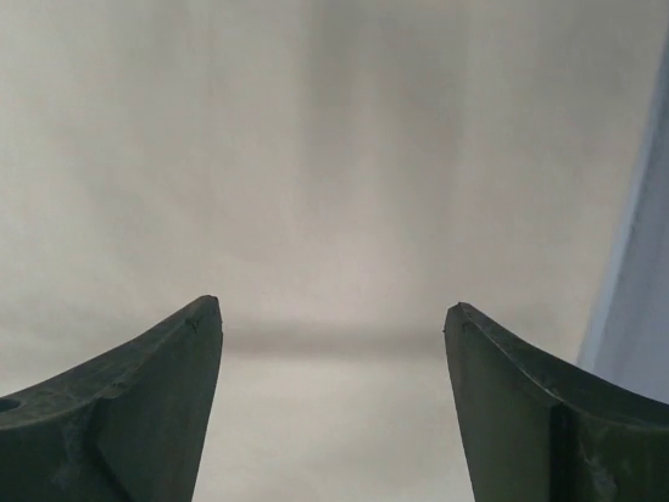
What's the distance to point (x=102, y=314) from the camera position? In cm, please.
26.1 centimeters
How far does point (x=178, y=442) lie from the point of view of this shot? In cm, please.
11.1 centimeters
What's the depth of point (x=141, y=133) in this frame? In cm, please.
22.1 centimeters
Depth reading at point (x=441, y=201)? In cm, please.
22.5 centimeters
